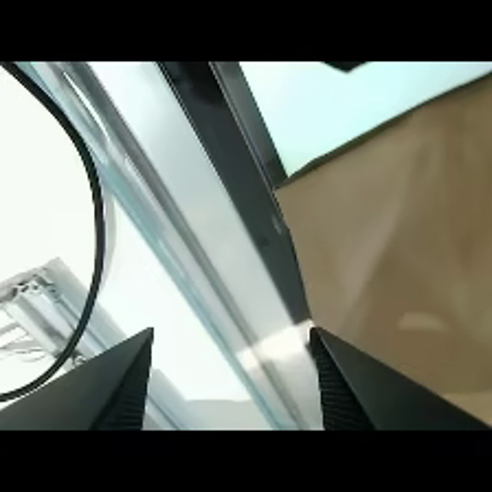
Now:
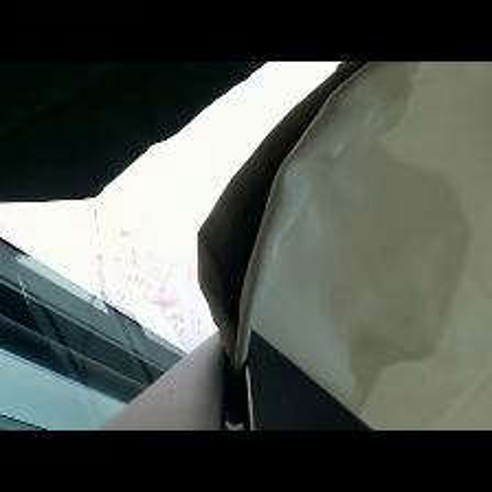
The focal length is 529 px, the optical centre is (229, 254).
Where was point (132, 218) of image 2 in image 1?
[334, 106]
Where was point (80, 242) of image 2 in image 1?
[294, 109]
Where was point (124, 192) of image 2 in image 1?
[338, 82]
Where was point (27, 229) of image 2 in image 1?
[268, 83]
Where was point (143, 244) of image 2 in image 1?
[332, 130]
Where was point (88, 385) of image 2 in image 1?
[246, 231]
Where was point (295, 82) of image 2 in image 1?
out of view
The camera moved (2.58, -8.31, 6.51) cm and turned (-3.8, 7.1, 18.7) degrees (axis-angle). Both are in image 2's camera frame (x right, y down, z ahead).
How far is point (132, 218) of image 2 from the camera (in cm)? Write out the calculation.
Match in image 1: (334, 106)
Lens distortion: small
Corrected for the turn = (334, 106) rotated by (3.8, -7.1, -18.7) degrees = (211, 54)
Parallax in y = 54 − 218 = -164 px
Pixels from centre = 54 − 254 = -200 px
Depth = (focal length × move down − pixels from centre × move ahead) / parallax = (529 × (-8.31) − (-200) × 6.51) / (-164) = (-4395.99 − (-1302)) / (-164) = -3093.99 / (-164) = 18.9 cm
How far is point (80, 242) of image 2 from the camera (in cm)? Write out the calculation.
Match in image 1: (294, 109)
Lens distortion: small
Corrected for the turn = (294, 109) rotated by (3.8, -7.1, -18.7) degrees = (173, 69)
Parallax in y = 69 − 242 = -173 px
Pixels from centre = 69 − 254 = -185 px
Depth = (focal length × move down − pixels from centre × move ahead) / parallax = (529 × (-8.31) − (-185) × 6.51) / (-173) = (-4395.99 − (-1204.35)) / (-173) = -3191.64 / (-173) = 18.4 cm
